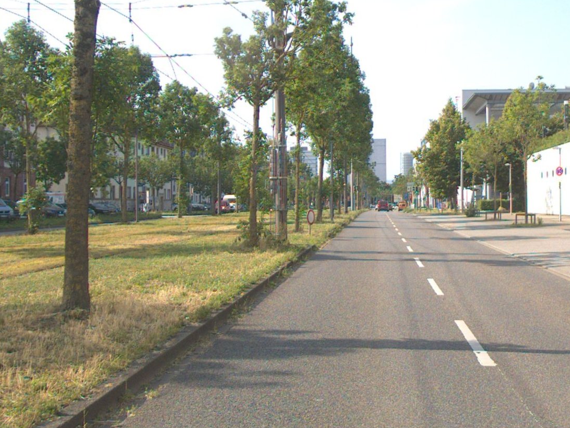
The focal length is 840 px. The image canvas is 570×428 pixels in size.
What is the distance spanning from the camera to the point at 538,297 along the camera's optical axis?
13.1 metres

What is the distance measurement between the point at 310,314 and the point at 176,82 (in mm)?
52455

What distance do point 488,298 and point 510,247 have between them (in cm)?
1340

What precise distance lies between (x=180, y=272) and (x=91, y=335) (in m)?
7.03

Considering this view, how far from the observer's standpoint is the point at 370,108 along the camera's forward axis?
48.2 metres

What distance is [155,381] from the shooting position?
7133 millimetres

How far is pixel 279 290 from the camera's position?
1400 centimetres

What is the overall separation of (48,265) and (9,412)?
12911mm

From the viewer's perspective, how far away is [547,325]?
10065mm

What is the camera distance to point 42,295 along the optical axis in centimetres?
1169

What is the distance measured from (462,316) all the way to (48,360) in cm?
565

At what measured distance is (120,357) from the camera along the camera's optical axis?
23.6ft

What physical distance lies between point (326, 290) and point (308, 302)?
1.55 meters

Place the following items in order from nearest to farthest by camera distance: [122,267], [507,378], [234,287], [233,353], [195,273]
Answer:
1. [507,378]
2. [233,353]
3. [234,287]
4. [195,273]
5. [122,267]

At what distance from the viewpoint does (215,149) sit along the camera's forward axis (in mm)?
73090

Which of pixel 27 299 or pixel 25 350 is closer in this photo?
pixel 25 350

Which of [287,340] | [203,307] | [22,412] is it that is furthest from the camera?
[203,307]

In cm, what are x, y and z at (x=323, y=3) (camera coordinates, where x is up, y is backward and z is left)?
(510, -2144, -98)

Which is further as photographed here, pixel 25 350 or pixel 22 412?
pixel 25 350

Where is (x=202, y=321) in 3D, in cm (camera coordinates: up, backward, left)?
(-114, -954, 91)

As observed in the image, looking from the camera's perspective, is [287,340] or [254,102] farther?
[254,102]

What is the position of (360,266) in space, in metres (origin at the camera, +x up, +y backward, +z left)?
(-1.12, -18.71, -1.69)

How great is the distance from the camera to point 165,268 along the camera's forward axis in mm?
16113
